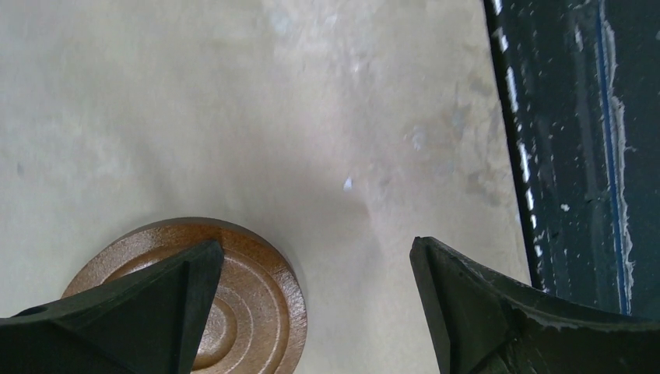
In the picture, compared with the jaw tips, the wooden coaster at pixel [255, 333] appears lower.
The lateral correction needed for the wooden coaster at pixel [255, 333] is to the left.
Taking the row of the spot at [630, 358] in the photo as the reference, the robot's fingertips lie above it.
